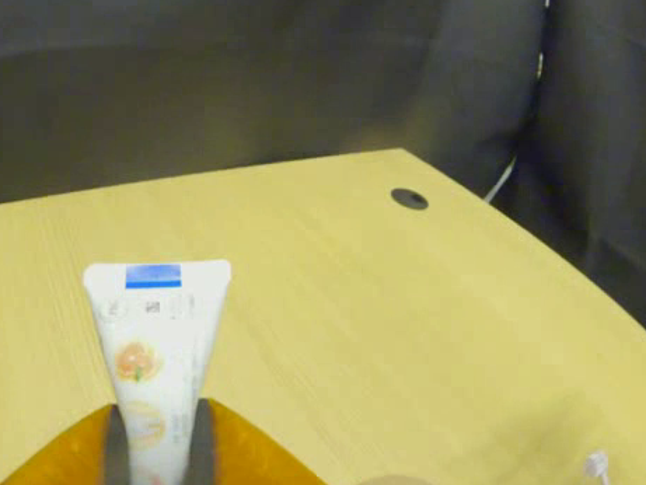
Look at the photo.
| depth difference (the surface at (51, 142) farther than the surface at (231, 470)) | 38.7 centimeters |
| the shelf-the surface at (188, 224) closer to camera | no shelf visible |
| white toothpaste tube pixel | (159, 345) |
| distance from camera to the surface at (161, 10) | 47.7 centimeters |
